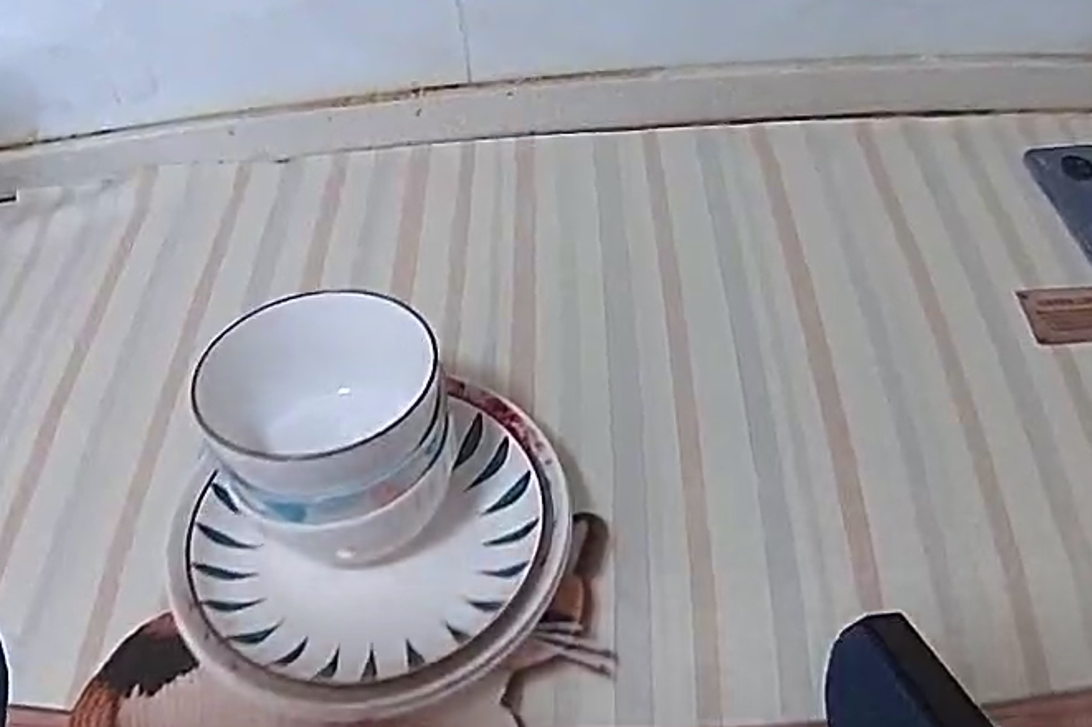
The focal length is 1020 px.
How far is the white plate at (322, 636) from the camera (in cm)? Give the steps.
Actual span ≈ 19.5 cm
Edge pixels: (183, 635), (569, 494)
Span in pixels = √((569 - 183)² + (635 - 494)²) = 411 px
Depth = focal length · actual span / span in pixels = 1020 · 19.5 / 411 = 48.4 cm
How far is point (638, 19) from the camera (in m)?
0.696
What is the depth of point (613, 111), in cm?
74.0
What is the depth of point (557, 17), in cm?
70.3
